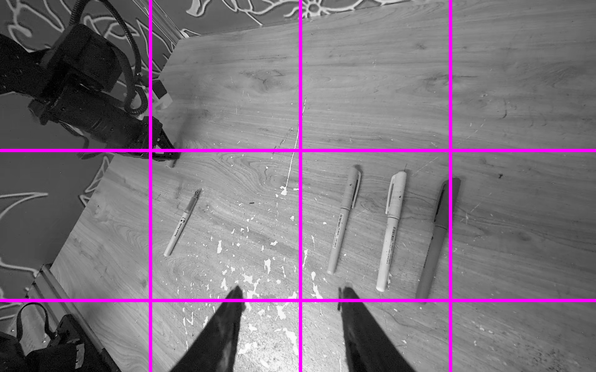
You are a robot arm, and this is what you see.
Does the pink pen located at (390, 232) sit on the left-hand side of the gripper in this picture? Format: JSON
{"result": false}

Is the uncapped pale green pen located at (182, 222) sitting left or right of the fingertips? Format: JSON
{"result": "left"}

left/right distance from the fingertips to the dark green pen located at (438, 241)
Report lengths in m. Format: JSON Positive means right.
{"right_m": 0.166}

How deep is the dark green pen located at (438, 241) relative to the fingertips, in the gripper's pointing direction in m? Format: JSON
{"result_m": 0.114}

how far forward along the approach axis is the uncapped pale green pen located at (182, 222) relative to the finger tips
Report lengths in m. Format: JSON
{"result_m": 0.258}

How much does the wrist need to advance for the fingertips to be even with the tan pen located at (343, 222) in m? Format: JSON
{"result_m": 0.161}

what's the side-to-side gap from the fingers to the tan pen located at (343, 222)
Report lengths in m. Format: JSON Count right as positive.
{"right_m": 0.072}

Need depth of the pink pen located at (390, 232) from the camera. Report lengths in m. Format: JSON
{"result_m": 0.249}

